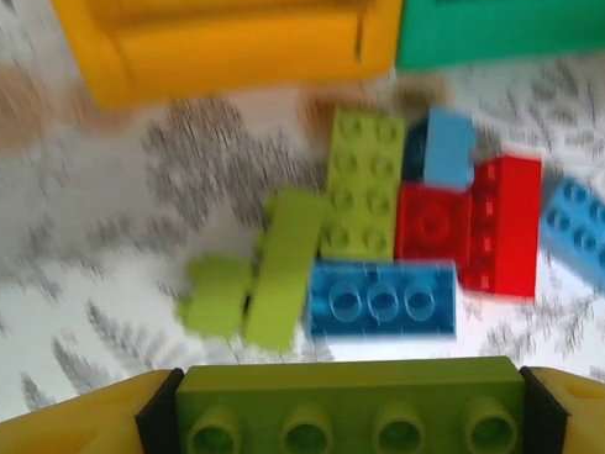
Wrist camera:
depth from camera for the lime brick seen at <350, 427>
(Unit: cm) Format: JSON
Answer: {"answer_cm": 8}
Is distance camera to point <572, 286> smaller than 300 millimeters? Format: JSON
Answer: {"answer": true}
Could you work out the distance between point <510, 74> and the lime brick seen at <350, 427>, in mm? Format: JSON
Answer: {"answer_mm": 215}
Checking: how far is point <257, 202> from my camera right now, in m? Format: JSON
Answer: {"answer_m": 0.22}
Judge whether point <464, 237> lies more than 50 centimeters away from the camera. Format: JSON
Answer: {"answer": false}
